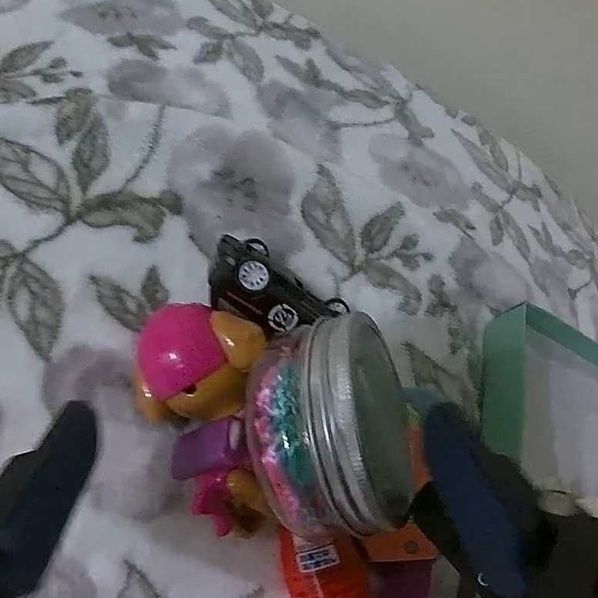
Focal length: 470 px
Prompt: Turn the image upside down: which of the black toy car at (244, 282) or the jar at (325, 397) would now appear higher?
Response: the jar

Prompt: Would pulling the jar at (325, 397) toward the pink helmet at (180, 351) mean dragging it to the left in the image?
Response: yes

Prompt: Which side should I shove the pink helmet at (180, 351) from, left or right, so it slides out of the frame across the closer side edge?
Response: right

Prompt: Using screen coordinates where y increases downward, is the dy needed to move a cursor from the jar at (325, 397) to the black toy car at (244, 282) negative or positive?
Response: negative

